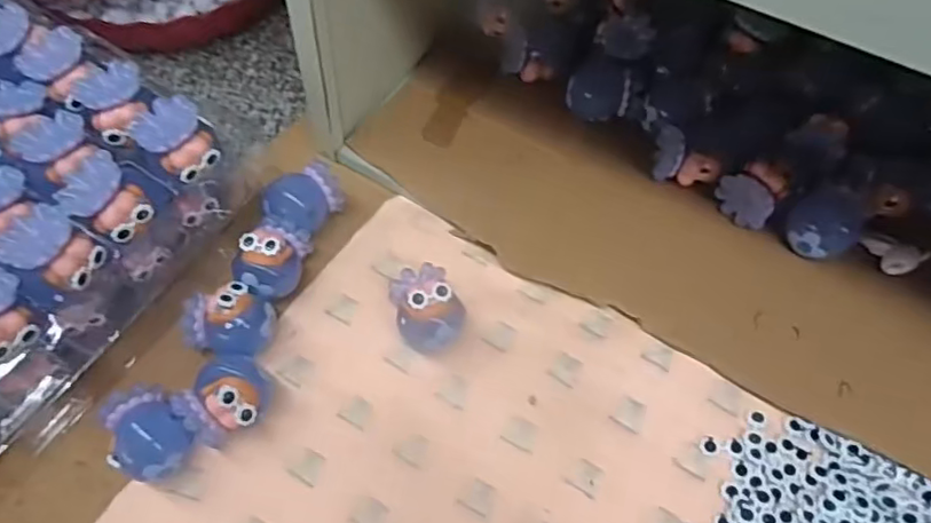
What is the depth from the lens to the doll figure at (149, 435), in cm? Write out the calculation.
Opposite edges: (149, 388), (149, 483)
True size parallel to the image plane ≈ 5.2 cm
Apparent size = 483 - 388 = 95 px
Focal length ≈ 650 px
Distance from the camera = focal length * true size / apparent size = 650 * 5.2 / 95 = 35.6 cm
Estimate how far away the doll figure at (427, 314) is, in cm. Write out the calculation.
Opposite edges: (420, 265), (442, 351)
True size parallel to the image plane ≈ 5.4 cm
Apparent size = sqrt((442 - 420)^2 + (351 - 265)^2) = 89 px
Distance from the camera = focal length * true size / apparent size = 650 * 5.4 / 89 = 39.4 cm
